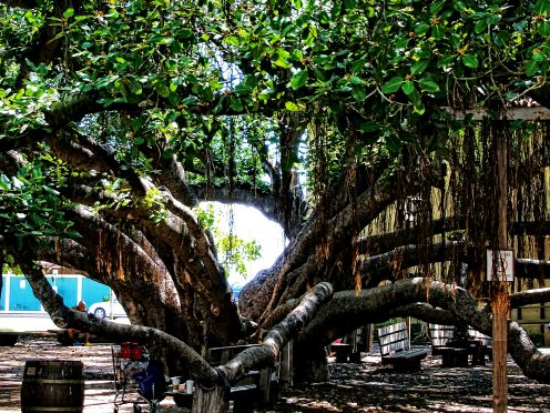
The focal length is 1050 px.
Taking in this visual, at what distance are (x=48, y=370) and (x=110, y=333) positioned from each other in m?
0.87

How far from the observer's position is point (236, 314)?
14618 millimetres

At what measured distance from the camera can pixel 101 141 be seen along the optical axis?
11482 millimetres

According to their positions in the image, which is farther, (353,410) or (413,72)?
(353,410)

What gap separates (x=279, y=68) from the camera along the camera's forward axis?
8.65 metres

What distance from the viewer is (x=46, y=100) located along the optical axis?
29.1ft

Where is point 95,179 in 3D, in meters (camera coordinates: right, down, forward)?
(-2.06, -0.31, 11.99)

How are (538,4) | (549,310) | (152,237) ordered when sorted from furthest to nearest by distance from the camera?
1. (549,310)
2. (152,237)
3. (538,4)

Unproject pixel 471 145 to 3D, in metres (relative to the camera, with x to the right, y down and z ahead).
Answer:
(1.56, -0.49, 8.51)

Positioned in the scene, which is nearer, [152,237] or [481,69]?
[481,69]

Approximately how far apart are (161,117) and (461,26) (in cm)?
314

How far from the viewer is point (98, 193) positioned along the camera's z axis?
38.9 ft

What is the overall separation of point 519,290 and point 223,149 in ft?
16.0

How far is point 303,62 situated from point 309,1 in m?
0.47

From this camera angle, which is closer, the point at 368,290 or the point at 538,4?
the point at 538,4

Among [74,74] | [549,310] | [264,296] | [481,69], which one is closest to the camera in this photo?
[481,69]

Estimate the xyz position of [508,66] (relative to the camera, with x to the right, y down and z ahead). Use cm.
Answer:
(177, -107, 811)

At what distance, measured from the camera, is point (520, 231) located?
9.90 meters

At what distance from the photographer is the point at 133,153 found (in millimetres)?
11623

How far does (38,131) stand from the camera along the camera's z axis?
351 inches

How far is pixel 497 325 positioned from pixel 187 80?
4218 mm

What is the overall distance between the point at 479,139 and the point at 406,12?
2.13m

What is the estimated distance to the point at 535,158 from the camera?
29.1 feet
